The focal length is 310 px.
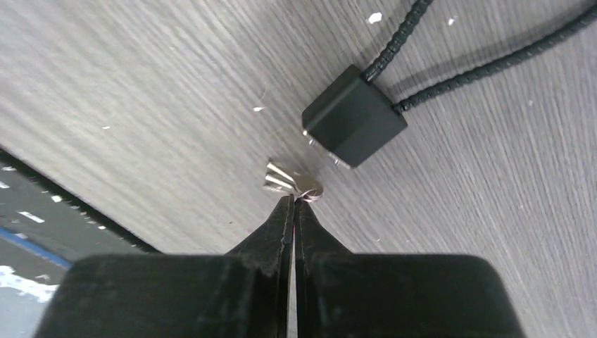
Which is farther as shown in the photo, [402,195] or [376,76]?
[402,195]

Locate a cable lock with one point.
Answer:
[353, 123]

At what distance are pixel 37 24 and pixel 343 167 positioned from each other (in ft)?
0.480

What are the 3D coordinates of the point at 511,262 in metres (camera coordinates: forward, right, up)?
(0.210, 0.147, -0.064)

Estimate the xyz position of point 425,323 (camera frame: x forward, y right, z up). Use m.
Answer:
(0.030, 0.012, -0.015)

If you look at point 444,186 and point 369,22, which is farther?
point 444,186

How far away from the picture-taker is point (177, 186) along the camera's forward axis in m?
0.174

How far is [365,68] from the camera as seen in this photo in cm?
12.9

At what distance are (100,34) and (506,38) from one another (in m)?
0.163

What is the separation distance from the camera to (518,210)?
0.178 meters

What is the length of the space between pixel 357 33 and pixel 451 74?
0.045 meters

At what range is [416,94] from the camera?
0.408 feet

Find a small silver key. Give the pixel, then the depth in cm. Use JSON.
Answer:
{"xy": [285, 183], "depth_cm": 16.8}

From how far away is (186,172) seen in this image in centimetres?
16.7

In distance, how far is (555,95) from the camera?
0.133 metres

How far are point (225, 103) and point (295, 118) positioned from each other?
0.033 metres

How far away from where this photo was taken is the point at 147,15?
11.8 centimetres

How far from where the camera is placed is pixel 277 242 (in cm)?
8.8

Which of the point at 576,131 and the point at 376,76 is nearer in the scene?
the point at 376,76
